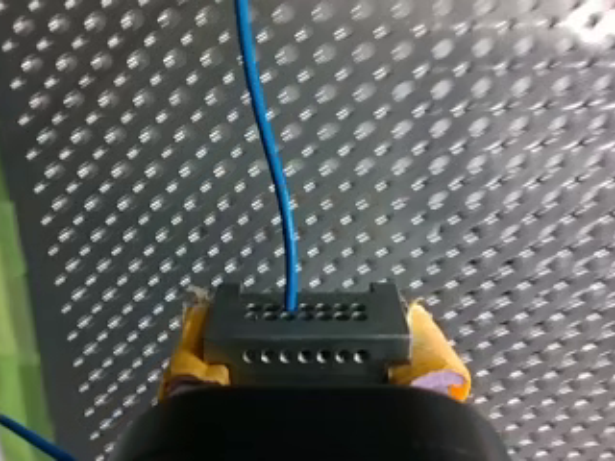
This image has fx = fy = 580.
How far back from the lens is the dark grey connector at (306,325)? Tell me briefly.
The dark grey connector at (306,325) appears at a camera distance of 11.8 cm.

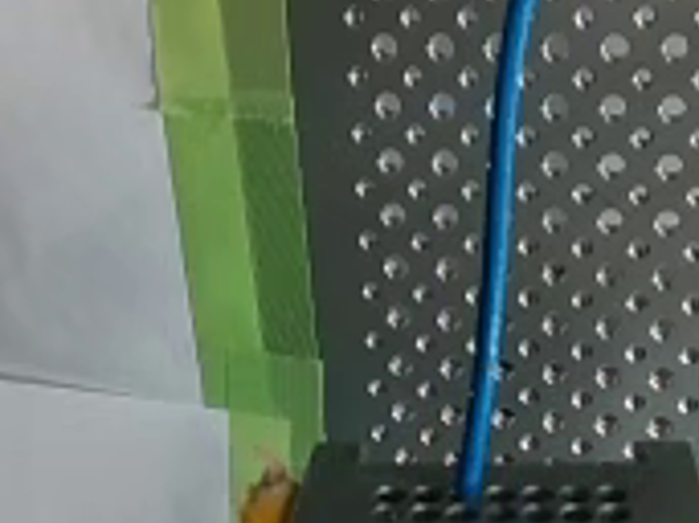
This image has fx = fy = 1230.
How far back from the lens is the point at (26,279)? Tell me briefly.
The point at (26,279) appears at a camera distance of 50.9 cm.

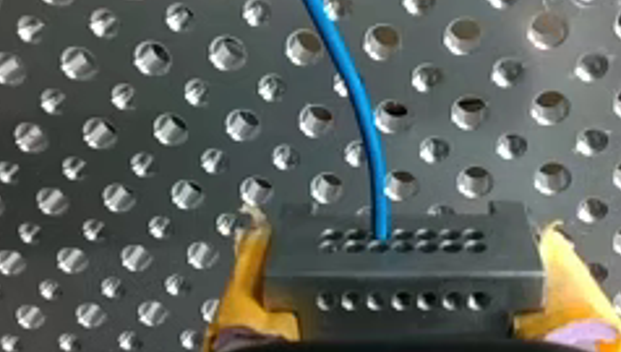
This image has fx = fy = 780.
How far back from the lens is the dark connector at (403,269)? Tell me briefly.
The dark connector at (403,269) appears at a camera distance of 11.4 cm.

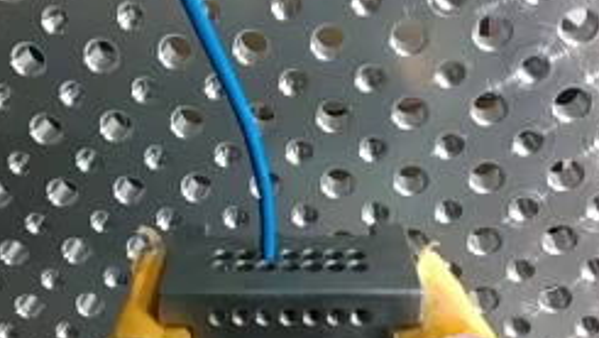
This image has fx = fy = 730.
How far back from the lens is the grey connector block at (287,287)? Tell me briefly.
The grey connector block at (287,287) appears at a camera distance of 11.3 cm.

